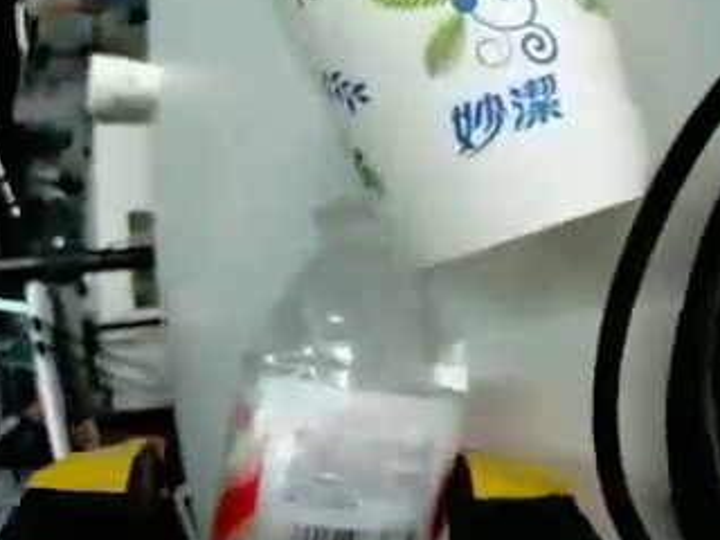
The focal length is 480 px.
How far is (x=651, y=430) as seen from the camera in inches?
3.48

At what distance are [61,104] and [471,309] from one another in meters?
4.82

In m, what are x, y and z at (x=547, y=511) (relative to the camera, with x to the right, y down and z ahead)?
(0.039, 0.048, 0.081)

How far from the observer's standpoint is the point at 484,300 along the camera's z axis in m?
0.13

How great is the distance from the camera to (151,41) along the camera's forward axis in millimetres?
543

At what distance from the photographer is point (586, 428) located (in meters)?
0.10

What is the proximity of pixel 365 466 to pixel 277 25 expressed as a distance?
21.9cm

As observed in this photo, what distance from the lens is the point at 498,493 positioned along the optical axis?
8.9 cm

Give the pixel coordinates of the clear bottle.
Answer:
(329, 462)

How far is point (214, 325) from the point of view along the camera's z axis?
0.35 metres

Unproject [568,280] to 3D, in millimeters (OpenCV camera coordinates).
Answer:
(51, 3, 108)

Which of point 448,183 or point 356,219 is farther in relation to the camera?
point 356,219

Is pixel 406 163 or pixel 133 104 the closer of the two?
pixel 406 163

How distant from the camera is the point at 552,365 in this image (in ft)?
0.37

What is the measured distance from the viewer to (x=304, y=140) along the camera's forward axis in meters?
0.21

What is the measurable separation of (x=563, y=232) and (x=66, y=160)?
482.2 centimetres

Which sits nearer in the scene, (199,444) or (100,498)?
(100,498)

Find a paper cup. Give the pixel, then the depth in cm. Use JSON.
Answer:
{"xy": [453, 34], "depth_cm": 6.1}

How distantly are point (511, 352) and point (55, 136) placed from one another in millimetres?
4833
